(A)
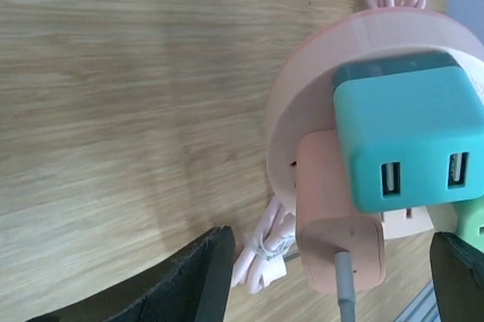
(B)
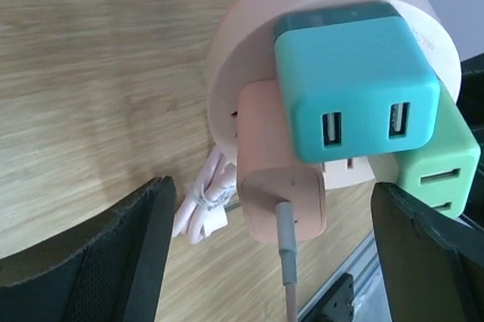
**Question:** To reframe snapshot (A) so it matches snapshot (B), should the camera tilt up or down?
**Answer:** Down.

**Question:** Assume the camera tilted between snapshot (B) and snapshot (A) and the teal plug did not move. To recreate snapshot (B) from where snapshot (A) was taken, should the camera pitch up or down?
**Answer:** Down.

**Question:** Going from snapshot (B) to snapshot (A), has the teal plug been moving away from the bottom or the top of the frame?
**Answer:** The top.

